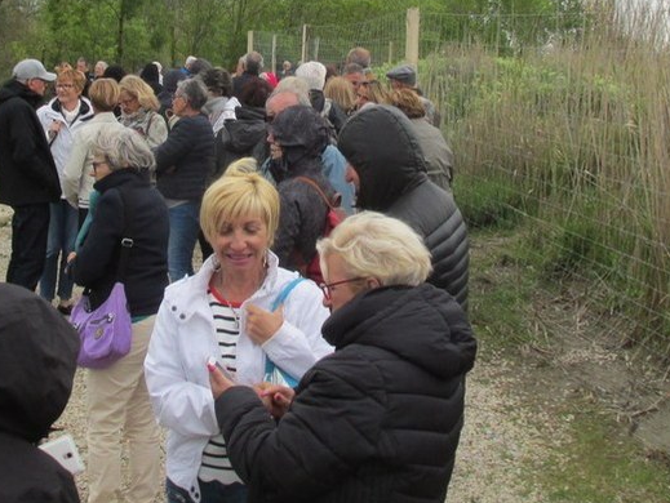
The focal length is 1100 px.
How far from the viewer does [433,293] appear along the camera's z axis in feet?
8.57

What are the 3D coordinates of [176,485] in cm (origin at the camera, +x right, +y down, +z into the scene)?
(-46, 67, 318)

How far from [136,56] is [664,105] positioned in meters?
34.9

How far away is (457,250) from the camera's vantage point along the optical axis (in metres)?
3.85

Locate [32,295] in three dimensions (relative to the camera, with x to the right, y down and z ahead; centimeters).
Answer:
(-59, 9, 212)

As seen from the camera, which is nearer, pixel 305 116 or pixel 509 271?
pixel 305 116

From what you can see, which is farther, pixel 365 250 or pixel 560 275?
pixel 560 275

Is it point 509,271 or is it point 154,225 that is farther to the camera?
point 509,271

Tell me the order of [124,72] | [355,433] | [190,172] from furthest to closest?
[124,72]
[190,172]
[355,433]

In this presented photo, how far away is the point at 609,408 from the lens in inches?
248

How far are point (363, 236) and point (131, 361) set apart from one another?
222cm

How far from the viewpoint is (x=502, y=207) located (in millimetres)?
9336

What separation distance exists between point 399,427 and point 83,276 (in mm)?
2515

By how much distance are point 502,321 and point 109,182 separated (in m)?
3.83

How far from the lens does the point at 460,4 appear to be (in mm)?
44531

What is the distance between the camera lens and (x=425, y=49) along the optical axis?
1175 cm

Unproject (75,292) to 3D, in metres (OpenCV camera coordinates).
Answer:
(-2.13, 0.34, 8.96)

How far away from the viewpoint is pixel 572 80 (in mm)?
8049

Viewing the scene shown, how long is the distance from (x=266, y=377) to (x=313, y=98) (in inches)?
231

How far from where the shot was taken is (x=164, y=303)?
3.25m

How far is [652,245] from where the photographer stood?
686cm

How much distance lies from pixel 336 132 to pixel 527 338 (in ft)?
6.20

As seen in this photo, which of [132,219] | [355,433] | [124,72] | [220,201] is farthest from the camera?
[124,72]
